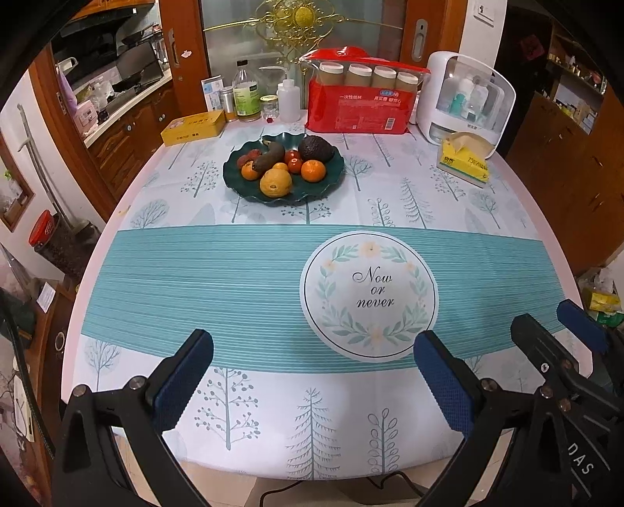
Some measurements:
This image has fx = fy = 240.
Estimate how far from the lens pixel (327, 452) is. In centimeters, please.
It's roughly 21.3 cm from the lens.
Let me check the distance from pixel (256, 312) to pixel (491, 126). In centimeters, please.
My estimate is 75.8 cm.
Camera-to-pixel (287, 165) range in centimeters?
Roughly 44.7 cm from the viewpoint.
